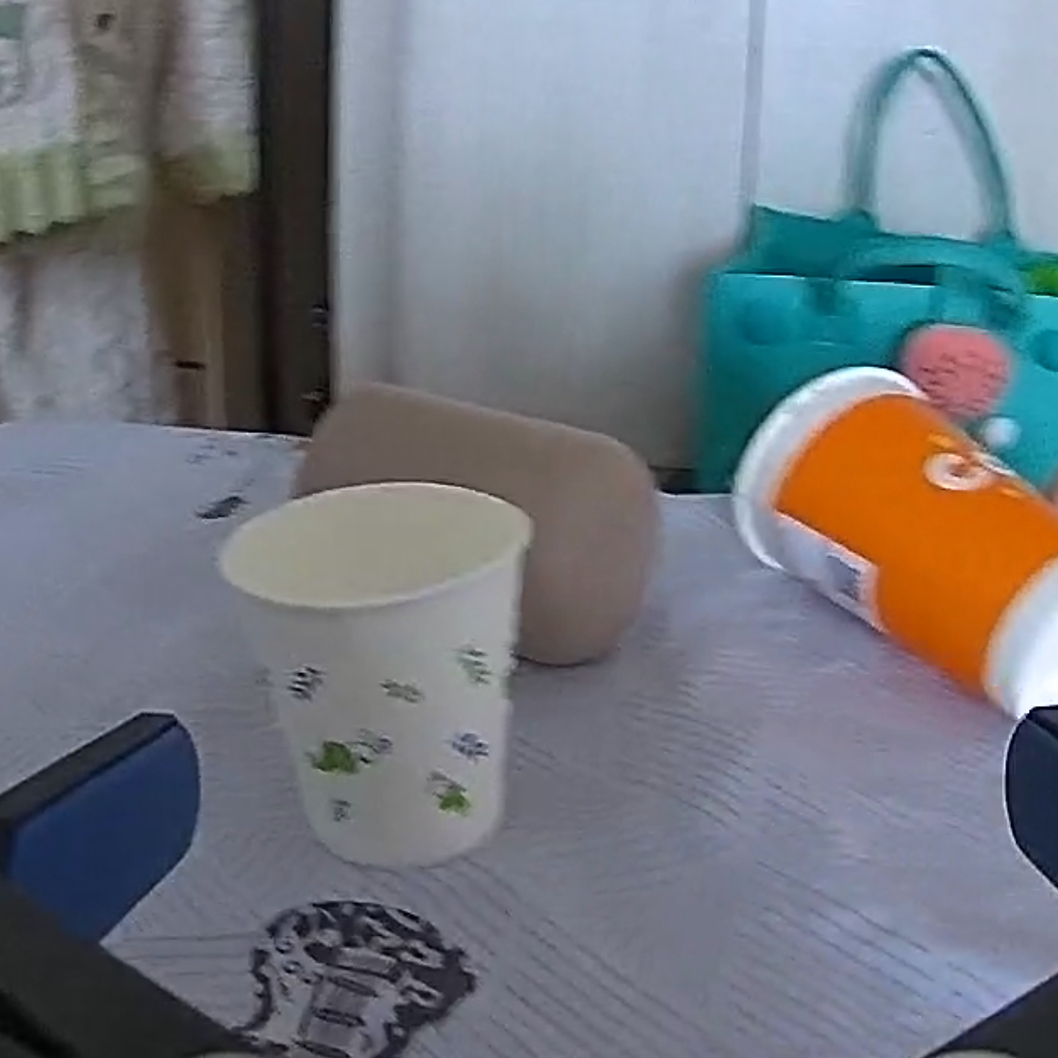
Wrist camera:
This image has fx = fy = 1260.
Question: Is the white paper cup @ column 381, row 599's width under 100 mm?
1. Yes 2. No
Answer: 1. Yes

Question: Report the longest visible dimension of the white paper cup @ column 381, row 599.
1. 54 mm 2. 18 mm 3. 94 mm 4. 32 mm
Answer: 3. 94 mm

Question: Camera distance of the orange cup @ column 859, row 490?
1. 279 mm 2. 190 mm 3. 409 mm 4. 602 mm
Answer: 3. 409 mm

